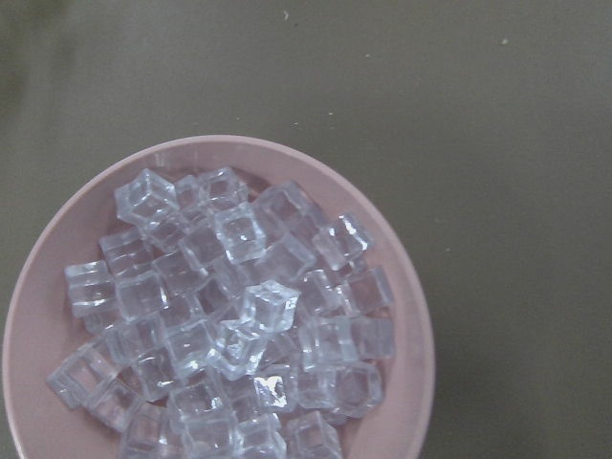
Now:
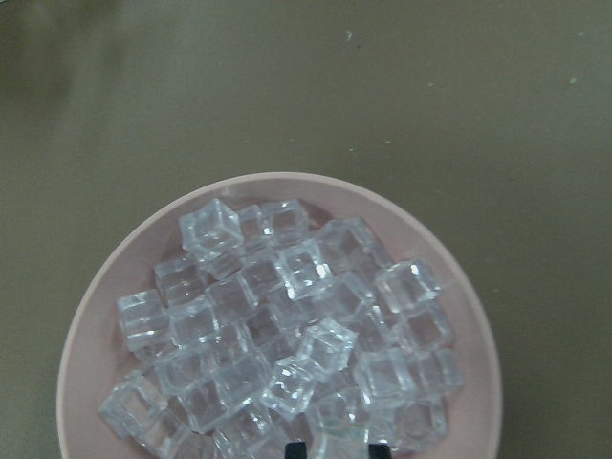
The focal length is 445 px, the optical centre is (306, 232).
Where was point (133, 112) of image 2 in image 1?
[85, 104]
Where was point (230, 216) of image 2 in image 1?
[167, 187]
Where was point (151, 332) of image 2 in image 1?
[98, 301]
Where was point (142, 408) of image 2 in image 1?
[93, 379]
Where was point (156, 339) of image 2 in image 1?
[102, 308]
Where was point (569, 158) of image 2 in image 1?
[506, 116]
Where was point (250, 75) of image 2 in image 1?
[195, 60]
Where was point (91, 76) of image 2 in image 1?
[43, 74]
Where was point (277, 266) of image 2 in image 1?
[217, 232]
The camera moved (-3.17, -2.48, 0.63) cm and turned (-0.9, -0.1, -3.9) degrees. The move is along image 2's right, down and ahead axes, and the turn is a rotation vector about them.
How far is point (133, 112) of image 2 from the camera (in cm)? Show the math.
In image 1: (85, 104)
Lens distortion: small
With the camera's turn undone = (85, 104) rotated by (0.9, 0.1, 3.9) degrees = (94, 82)
Parallax in x = 94 - 133 = -39 px
Pixels from centre = 94 - 306 = -212 px
Depth = (focal length × move right - pixels from centre × move ahead) / parallax = (445 × (-3.17) - (-212) × 0.63) / (-39) = (-1410.65 - (-133.56)) / (-39) = -1277.09 / (-39) = 32.7 cm
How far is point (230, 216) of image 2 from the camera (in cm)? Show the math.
In image 1: (167, 187)
Lens distortion: small
With the camera's turn undone = (167, 187) rotated by (0.9, 0.1, 3.9) degrees = (171, 171)
Parallax in x = 171 - 230 = -59 px
Pixels from centre = 171 - 306 = -135 px
Depth = (focal length × move right - pixels from centre × move ahead) / parallax = (445 × (-3.17) - (-135) × 0.63) / (-59) = (-1410.65 - (-85.05)) / (-59) = -1325.6 / (-59) = 22.5 cm
